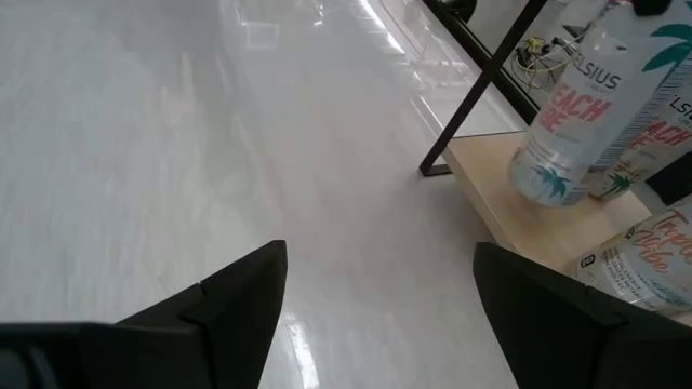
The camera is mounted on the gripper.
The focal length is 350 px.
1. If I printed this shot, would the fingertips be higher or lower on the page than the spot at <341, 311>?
higher
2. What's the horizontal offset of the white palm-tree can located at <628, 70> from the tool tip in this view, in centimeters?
14.7 cm to the right
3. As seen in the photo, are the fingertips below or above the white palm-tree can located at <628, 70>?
below
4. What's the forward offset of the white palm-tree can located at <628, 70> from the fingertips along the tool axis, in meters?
about 0.113 m
